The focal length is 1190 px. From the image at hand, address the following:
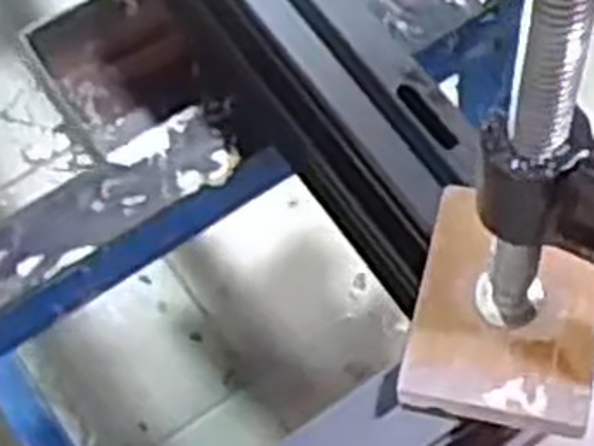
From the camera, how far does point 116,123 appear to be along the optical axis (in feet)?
2.166

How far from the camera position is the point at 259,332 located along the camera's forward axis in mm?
1402

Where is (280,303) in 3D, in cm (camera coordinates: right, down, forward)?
(-1.9, 9.4, 140.0)

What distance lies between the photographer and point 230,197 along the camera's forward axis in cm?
58.7

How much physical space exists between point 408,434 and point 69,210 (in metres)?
0.247

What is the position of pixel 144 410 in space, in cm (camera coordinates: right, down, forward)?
(-17.0, 21.0, 134.9)

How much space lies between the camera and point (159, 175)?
580 mm

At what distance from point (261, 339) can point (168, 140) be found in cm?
83.1

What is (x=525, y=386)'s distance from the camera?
1.224 feet

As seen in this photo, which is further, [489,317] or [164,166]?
[164,166]

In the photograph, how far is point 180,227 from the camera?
58.9 centimetres

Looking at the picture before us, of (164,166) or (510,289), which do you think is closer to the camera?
(510,289)

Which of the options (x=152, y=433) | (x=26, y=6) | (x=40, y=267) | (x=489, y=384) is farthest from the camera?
(x=26, y=6)

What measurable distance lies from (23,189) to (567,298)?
1232 mm

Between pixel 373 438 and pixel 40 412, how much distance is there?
79.8 centimetres

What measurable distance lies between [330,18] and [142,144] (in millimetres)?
160

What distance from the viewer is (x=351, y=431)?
0.400m

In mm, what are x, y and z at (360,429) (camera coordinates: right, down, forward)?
(21, 70, 400)

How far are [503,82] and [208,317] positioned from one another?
0.802 m

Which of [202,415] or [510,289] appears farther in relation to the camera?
[202,415]

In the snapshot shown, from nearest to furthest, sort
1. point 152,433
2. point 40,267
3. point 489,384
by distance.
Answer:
point 489,384, point 40,267, point 152,433

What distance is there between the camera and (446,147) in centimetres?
43.3

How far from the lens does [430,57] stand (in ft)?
2.046
